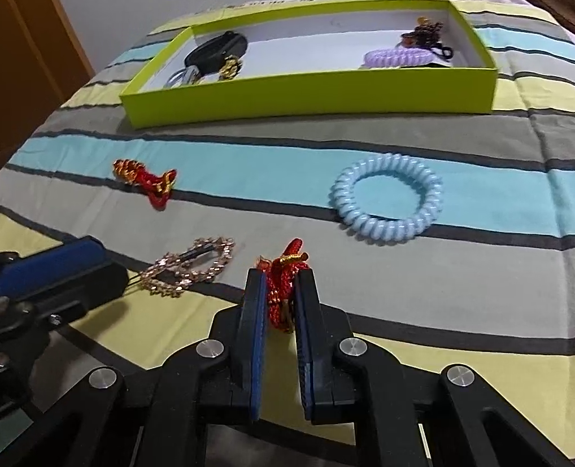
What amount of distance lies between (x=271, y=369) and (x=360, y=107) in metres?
0.16

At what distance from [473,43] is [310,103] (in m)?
0.14

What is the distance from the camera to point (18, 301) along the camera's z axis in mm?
101

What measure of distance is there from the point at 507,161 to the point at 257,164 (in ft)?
0.48

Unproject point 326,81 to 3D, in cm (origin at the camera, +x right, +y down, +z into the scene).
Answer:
(2.5, -9.2, 19.6)

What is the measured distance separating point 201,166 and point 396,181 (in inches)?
4.68

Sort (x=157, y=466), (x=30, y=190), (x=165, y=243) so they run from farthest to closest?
(x=30, y=190) → (x=165, y=243) → (x=157, y=466)

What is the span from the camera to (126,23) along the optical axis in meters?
1.06

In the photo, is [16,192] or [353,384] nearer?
[353,384]

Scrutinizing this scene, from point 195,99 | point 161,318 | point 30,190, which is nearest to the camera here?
point 161,318

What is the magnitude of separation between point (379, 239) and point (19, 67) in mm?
1234

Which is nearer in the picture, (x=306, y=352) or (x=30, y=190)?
(x=306, y=352)

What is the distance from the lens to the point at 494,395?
6.2 centimetres

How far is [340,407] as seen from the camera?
70 millimetres

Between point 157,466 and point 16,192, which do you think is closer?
point 157,466

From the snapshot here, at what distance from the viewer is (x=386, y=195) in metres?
0.17

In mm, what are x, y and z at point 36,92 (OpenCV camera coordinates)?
(-849, -449, 879)

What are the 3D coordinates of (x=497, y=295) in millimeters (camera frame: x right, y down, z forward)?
(89, 28, 127)

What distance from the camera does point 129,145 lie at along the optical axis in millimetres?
250

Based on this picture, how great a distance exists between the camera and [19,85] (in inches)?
33.11

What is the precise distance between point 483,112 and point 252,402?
0.21m

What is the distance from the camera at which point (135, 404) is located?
0.07 meters

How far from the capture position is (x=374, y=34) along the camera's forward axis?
0.932ft
